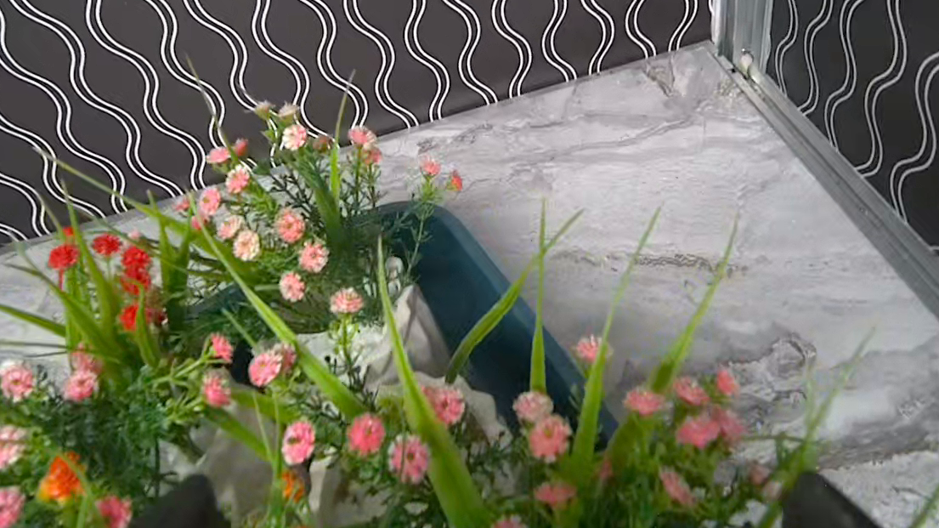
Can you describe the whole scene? Artificial-looking flowers in pink, red and orange, with long green blades, fill the left and bottom of the view around a dark teal container. They sit on a grey marble-patterned surface. Behind it are dark panels with wavy white lines, meeting near a metallic strip at the upper right.
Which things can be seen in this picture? There are small flowers with green leaves, a dark container with pale crumpled material, a marble-patterned surface, wavy-lined panels and a metallic strip.
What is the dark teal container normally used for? It is normally used for holding things, such as plants or flowers.
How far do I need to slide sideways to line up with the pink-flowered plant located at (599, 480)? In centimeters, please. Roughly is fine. right: 2
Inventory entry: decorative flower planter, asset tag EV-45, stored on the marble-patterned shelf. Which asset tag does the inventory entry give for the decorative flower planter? Asset tag EV-45
